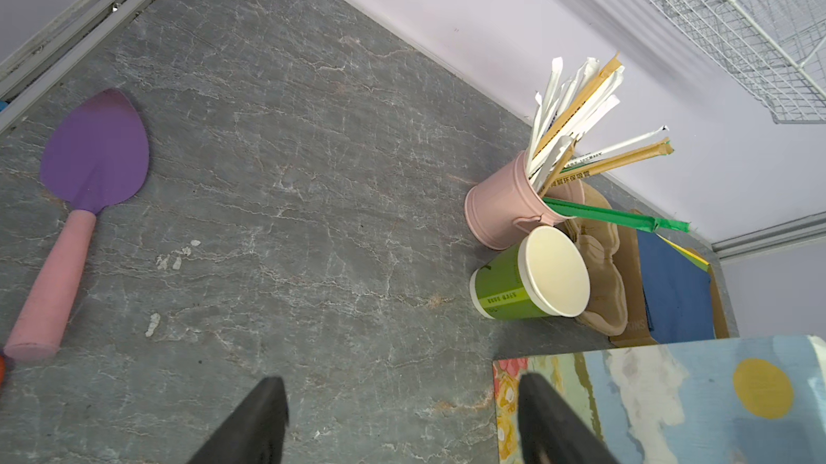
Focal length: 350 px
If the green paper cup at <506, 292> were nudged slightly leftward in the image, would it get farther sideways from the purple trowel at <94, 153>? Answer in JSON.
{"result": "no"}
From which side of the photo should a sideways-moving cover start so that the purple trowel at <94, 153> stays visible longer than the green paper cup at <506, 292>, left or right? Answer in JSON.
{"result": "right"}
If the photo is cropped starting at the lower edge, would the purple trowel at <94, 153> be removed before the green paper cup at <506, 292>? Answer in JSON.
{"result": "no"}
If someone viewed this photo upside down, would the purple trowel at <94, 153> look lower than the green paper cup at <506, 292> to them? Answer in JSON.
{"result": "yes"}
